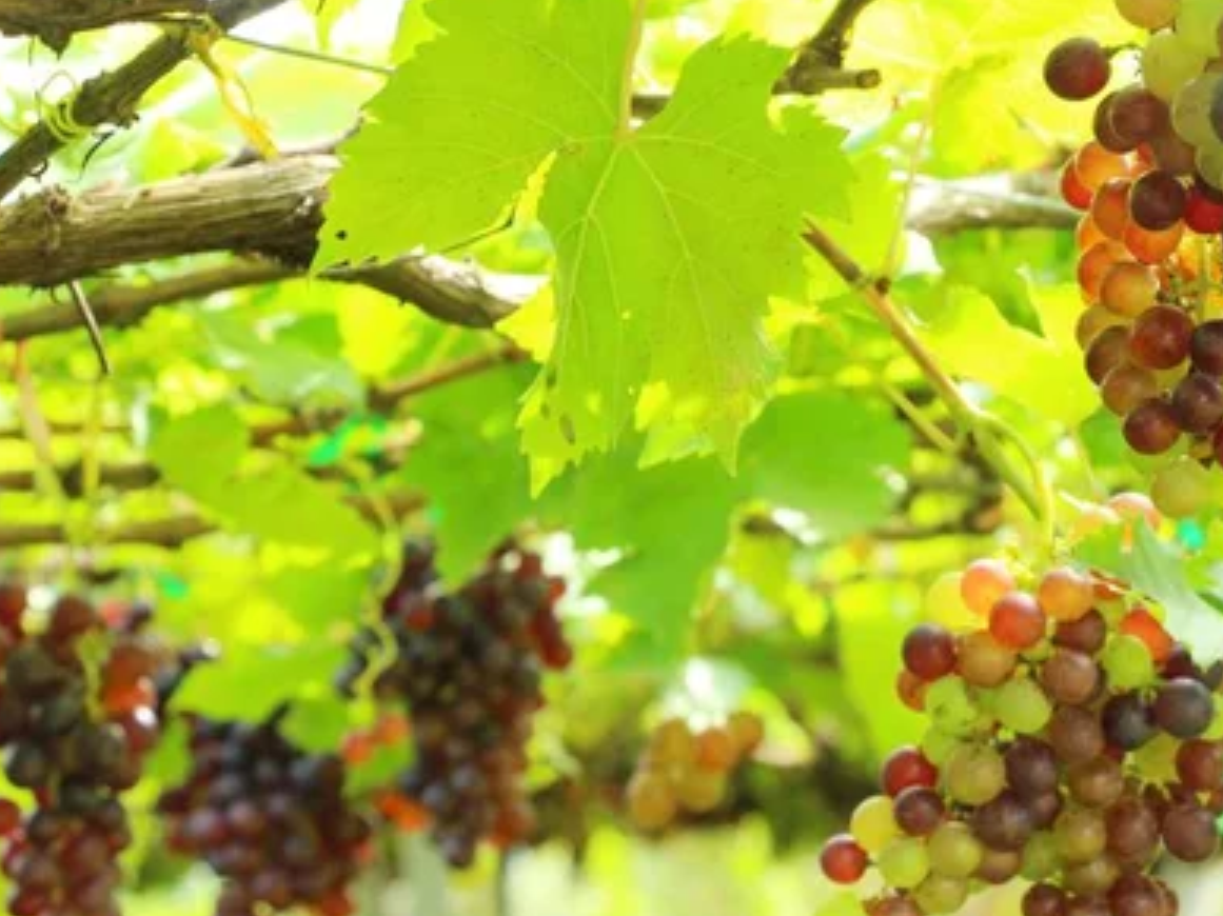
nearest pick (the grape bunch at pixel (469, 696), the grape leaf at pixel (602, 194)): The grape leaf.
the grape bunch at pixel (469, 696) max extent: 14.8 cm.
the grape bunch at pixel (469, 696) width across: 9.7 cm.
